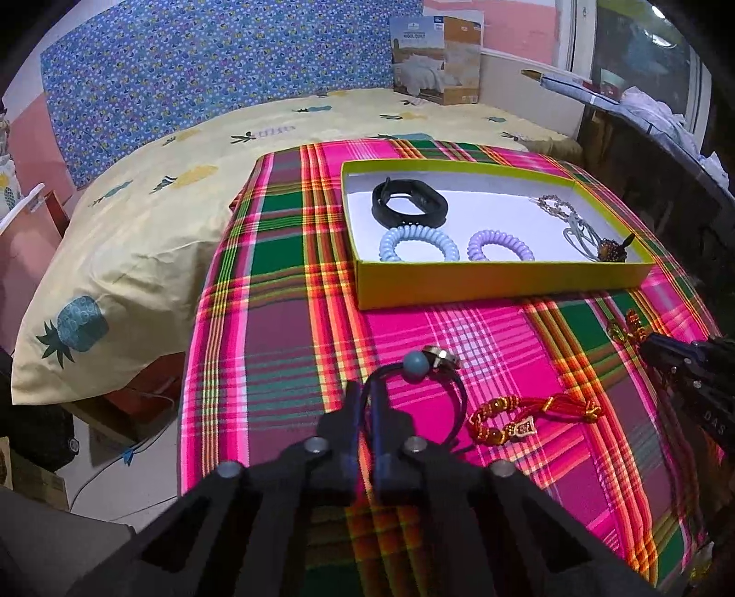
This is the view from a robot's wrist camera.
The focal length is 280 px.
am i right that the yellow pineapple sheet at pixel (138,229) is further from camera than the yellow-green box at pixel (496,278)
Answer in JSON.
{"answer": true}
Estimate the distance from the camera to the surface at (600,379). Report lengths in cm. Round it. Answer in JSON.
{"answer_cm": 13}
What depth does the camera see the surface at (423,379) at in cm? Round it. Answer in JSON.
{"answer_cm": 13}
Would you say the surface at (562,420) is behind the surface at (250,235), depth-wise, from the camera's view? Answer in JSON.
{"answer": false}
